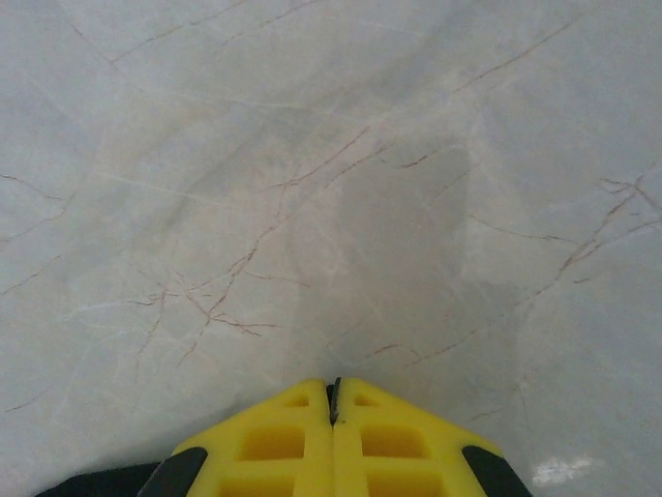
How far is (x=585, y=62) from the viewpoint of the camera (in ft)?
0.26

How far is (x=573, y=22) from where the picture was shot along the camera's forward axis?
3.08 inches

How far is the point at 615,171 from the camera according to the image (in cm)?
8.1

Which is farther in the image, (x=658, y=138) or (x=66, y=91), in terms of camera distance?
(x=66, y=91)

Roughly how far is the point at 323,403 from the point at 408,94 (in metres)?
0.07

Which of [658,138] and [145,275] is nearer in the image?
[658,138]

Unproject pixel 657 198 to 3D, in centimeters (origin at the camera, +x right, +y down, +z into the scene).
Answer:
(6.6, -1.0, 8.0)

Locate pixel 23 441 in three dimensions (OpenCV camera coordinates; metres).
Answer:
(-0.088, 0.056, 0.117)

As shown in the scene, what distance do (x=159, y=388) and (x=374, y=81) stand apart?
0.305ft

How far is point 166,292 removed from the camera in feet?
0.34

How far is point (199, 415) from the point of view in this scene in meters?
0.11

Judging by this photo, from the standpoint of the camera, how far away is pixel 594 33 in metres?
0.08

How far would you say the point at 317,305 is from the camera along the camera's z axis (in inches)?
3.77

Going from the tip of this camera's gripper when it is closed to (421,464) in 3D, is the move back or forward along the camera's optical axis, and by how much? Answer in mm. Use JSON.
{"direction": "back", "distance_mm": 35}

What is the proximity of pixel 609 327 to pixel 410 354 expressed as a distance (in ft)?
0.14

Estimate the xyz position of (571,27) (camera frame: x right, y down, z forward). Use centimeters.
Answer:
(4.8, -4.3, 7.9)

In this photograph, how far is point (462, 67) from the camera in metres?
0.08

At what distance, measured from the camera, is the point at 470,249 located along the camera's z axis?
8.8 cm

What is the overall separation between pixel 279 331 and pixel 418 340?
0.03 meters

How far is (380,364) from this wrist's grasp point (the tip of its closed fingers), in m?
0.01

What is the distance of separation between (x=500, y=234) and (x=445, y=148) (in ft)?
0.07

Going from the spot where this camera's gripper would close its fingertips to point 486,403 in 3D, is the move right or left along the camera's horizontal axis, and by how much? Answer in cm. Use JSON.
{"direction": "right", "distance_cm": 3.5}

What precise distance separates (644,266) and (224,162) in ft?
0.30

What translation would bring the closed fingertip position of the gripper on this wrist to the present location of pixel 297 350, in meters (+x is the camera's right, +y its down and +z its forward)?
(-0.008, -0.011, 0.005)
